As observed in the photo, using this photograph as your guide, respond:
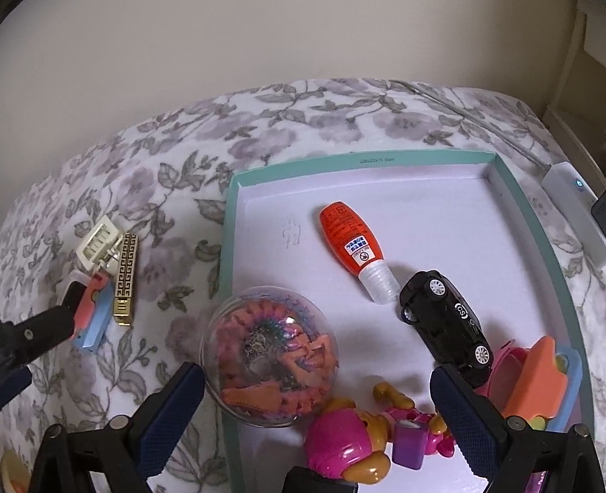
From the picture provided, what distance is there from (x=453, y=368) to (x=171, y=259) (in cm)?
21.5

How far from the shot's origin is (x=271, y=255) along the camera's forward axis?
19.6 cm

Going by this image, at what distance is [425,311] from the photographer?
5.40 inches

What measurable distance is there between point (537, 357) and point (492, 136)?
0.26m

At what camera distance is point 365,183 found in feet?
0.72

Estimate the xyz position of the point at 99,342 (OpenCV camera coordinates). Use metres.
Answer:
(-0.179, 0.074, 0.178)

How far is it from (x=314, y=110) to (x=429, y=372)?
0.953ft

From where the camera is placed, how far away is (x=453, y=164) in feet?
0.68

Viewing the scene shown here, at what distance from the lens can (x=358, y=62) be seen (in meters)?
0.33

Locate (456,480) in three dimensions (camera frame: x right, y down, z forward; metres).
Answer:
(0.092, 0.136, 0.097)

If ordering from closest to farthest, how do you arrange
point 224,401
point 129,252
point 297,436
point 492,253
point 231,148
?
point 224,401 < point 297,436 < point 492,253 < point 129,252 < point 231,148

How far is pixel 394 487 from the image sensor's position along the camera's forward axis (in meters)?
0.10

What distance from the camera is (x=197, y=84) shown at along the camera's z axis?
351 mm

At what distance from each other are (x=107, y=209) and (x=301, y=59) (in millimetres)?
326

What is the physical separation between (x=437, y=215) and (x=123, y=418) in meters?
0.23

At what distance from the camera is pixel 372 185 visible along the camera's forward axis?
218mm

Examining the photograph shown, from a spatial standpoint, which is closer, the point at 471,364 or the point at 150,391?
the point at 471,364

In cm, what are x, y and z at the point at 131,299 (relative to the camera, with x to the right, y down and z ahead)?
(-14.0, 3.8, 18.7)

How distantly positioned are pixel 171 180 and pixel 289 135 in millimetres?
135

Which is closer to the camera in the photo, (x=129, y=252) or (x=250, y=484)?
(x=250, y=484)

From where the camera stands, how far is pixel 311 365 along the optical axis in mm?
124

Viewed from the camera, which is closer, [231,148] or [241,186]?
[241,186]

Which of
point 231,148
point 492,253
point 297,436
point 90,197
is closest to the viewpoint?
point 297,436
